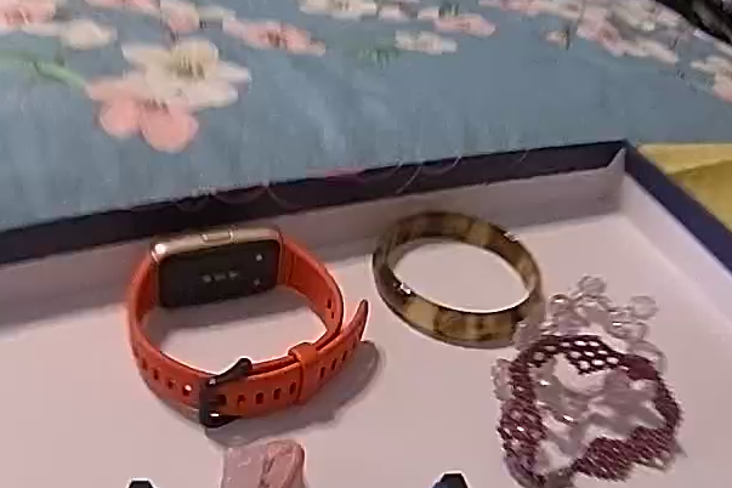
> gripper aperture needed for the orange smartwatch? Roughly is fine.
67 millimeters
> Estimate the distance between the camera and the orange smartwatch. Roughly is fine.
240 millimeters
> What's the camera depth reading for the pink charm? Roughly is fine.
197 millimeters
